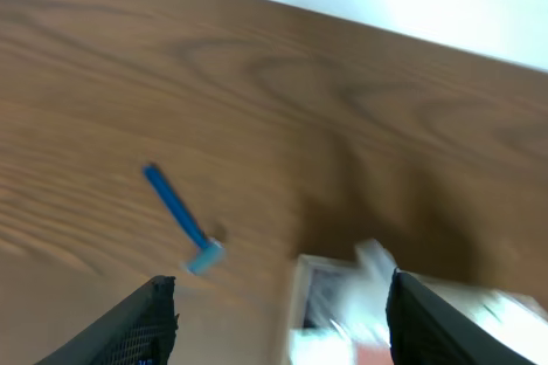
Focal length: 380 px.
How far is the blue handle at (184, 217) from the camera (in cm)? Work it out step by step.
True size ≈ 10.3 cm
Edge pixels: (147, 165), (205, 247)
Size in pixels = √((205 - 147)² + (247 - 165)²) = 100 px
Depth = focal length × true size / size in pixels = 380 × 10.3 / 100 = 39.1 cm
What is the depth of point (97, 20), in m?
0.44
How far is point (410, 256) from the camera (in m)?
0.39
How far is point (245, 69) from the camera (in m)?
0.44
